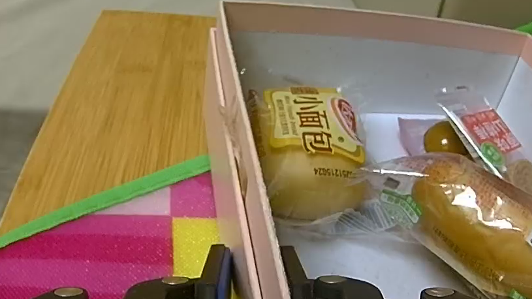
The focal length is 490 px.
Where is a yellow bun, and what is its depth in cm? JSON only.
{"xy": [470, 209], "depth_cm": 16.0}
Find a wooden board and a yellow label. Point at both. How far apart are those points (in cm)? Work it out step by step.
Wooden board: at (125, 117), depth ~ 27.2 cm
Yellow label: at (314, 120), depth ~ 20.6 cm
Difference across the image ~ 9.8 cm
Depth difference = 27.2 - 20.6 = 6.6 cm
Straight-line distance = sqrt(difference across the image**2 + depth difference**2) = sqrt(9.8**2 + 6.6**2) = 11.8 cm
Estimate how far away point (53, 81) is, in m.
0.430
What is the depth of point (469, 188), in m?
0.165
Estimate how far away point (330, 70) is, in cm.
25.0
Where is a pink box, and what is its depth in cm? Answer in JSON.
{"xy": [434, 58], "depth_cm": 25.3}
